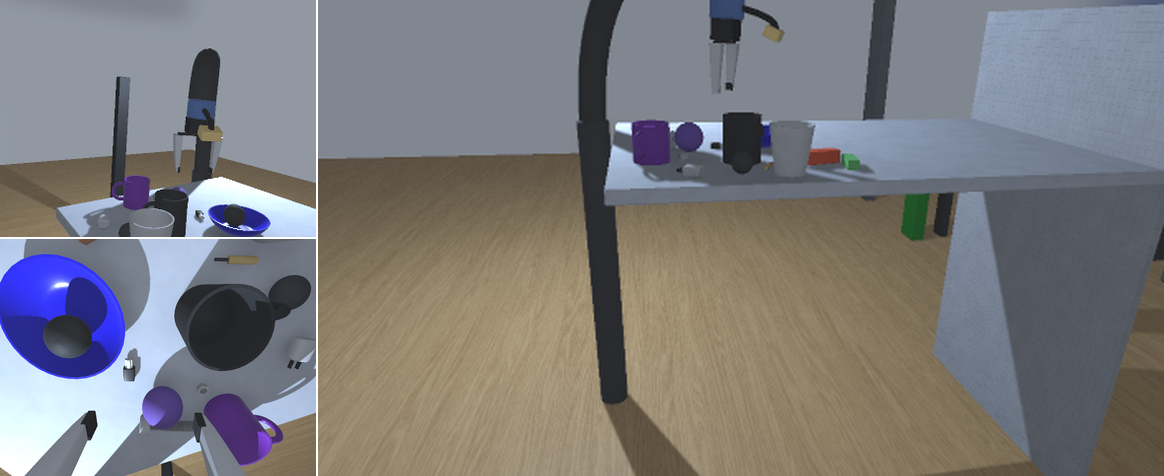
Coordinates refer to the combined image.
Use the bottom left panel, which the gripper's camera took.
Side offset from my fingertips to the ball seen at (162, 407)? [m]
0.018 to the right
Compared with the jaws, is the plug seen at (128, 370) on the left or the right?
left
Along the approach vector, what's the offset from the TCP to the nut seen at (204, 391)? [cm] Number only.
13.6
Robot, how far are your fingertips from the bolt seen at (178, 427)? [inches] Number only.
6.9
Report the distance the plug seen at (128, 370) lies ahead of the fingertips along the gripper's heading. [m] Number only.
0.122
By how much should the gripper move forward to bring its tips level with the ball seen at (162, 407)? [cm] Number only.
7.9
